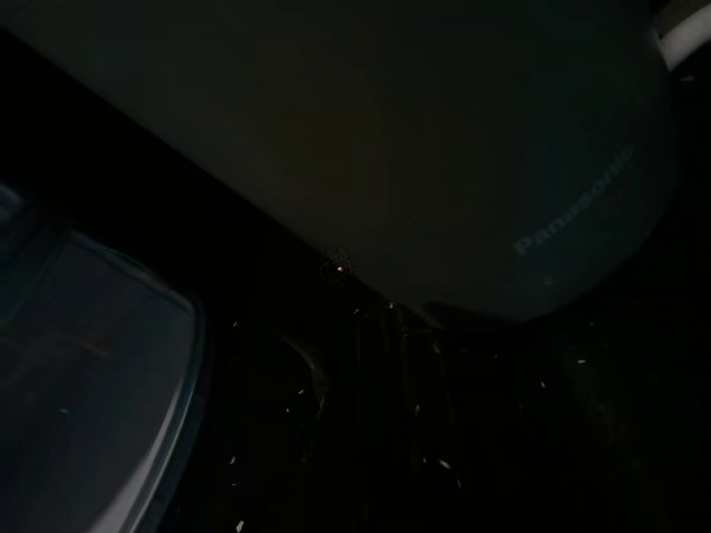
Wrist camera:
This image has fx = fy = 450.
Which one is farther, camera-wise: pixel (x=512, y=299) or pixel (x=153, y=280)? Pixel (x=153, y=280) is further away.
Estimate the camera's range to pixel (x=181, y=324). Roughly 0.221 meters from the viewpoint.
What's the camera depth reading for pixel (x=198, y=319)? Roughly 0.225 meters.
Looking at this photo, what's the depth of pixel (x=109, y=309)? It's about 0.206 meters away.
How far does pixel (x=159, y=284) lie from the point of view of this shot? Around 0.226 meters.
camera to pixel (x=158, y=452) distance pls I'd estimate 0.192 meters.
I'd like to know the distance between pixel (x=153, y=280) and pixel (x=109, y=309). Best guess: 0.026 meters.
